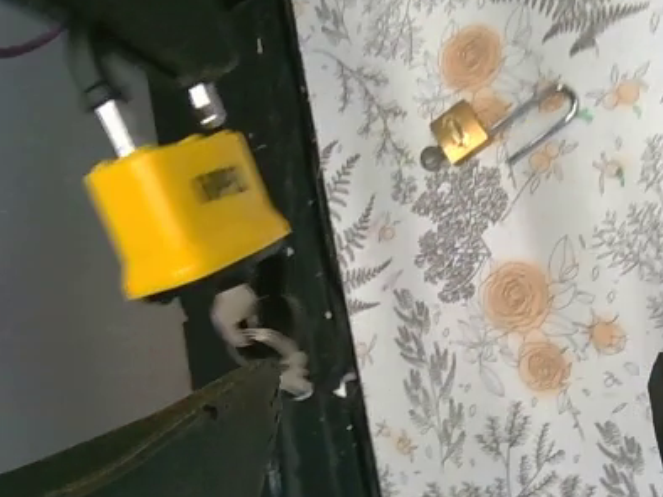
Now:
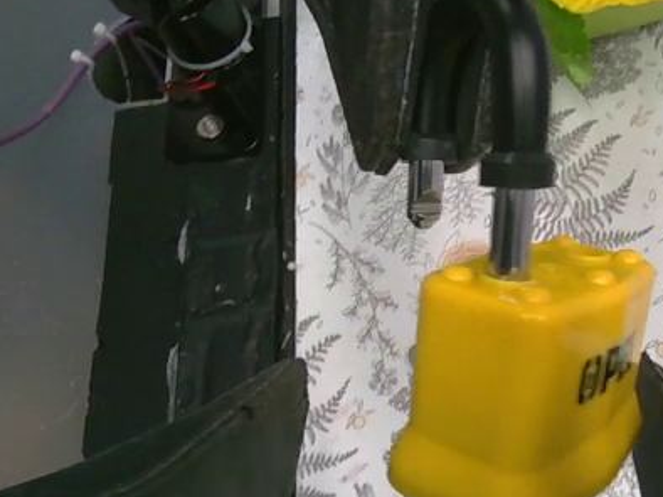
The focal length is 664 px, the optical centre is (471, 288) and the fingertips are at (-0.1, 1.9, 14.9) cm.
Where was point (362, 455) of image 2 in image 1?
[396, 263]
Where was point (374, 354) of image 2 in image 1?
[392, 166]
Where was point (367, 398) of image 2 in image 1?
[392, 209]
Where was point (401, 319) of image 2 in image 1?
[411, 125]
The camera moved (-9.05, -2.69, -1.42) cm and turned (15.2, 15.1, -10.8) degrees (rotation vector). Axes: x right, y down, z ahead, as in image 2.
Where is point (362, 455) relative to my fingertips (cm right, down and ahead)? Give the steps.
In image 1: (396, 263)
Lens distortion: small
With the camera's turn undone = (396, 263) rotated by (-15.2, -15.1, 10.8) degrees = (194, 413)
Parallax in x = 194 - 362 = -168 px
Pixels from centre = 194 - 471 = -277 px
Depth = (focal length * move right - pixels from centre * move ahead) / parallax = (664 * (-9.05) - (-277) * (-1.42)) / (-168) = (-6009.2 - 393.34) / (-168) = -6402.54 / (-168) = 38.1 cm
Right of the camera = (x - centre x) * depth / focal length = (362 - 471) * 38.1 / 664 = -6.3 cm
Down from the camera = (y - centre y) * depth / focal length = (455 - 288) * 38.1 / 664 = 9.6 cm
From the fingertips = (right, down, depth) - fingertips = (-6.3, 9.6, 38.1) - (-0.1, 1.9, 14.9) = (-6.2, 7.7, 23.2) cm
Would closing now pinch that exact spot? no
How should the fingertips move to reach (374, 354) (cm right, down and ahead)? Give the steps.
In image 1: (392, 166)
Lens distortion: small
With the camera's turn undone = (392, 166) rotated by (-15.2, -15.1, 10.8) degrees = (217, 311)
Parallax in x = 217 - 374 = -157 px
Pixels from centre = 217 - 471 = -254 px
Depth = (focal length * move right - pixels from centre * move ahead) / parallax = (664 * (-9.05) - (-254) * (-1.42)) / (-157) = (-6009.2 - 360.68) / (-157) = -6369.88 / (-157) = 40.6 cm
Right of the camera = (x - centre x) * depth / focal length = (374 - 471) * 40.6 / 664 = -5.9 cm
Down from the camera = (y - centre y) * depth / focal length = (354 - 288) * 40.6 / 664 = 4.0 cm
From the fingertips = (right, down, depth) - fingertips = (-5.9, 4.0, 40.6) - (-0.1, 1.9, 14.9) = (-5.8, 2.1, 25.7) cm
Would closing now pinch that exact spot? no
